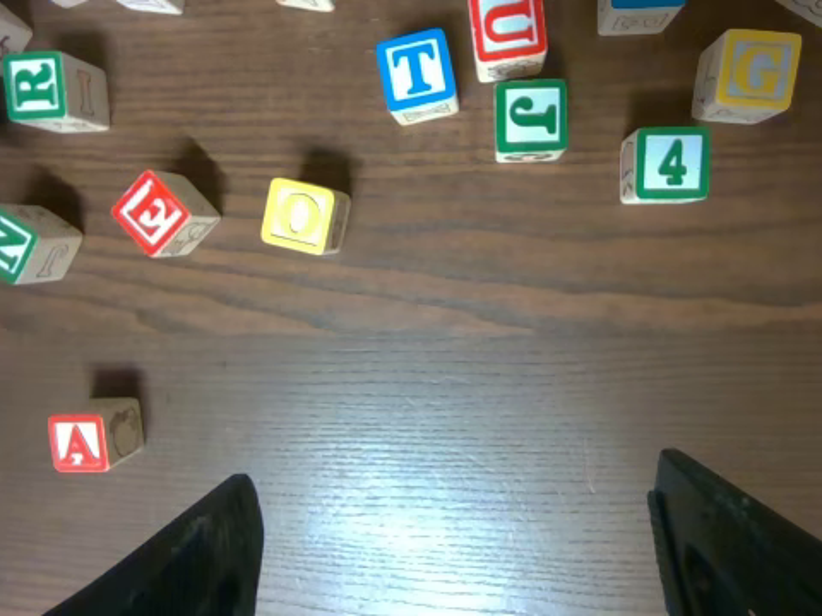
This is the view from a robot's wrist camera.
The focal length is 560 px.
> Would a person carrying the cube at pixel [165, 214] over to the block at pixel [413, 57] have to move it toward the right or the left side of the photo? Answer in JSON.
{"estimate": "right"}
> what vertical direction in the picture gets the gripper closer to the block at pixel [413, 57], down or up? Answer in JSON.
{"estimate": "up"}
